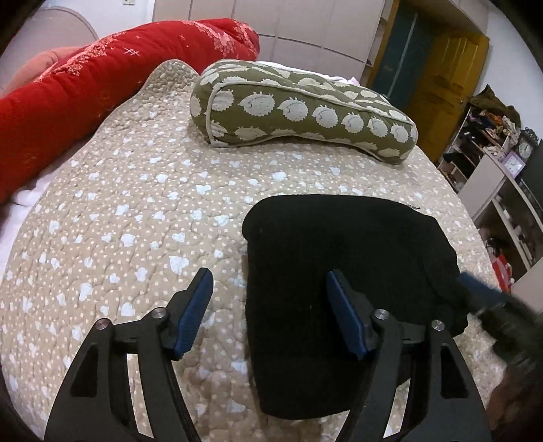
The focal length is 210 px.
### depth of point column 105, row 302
roughly 117 millimeters

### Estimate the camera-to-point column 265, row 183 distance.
roughly 240 millimeters

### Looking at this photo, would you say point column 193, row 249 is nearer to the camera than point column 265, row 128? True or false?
true

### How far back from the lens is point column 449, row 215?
roughly 278 millimeters

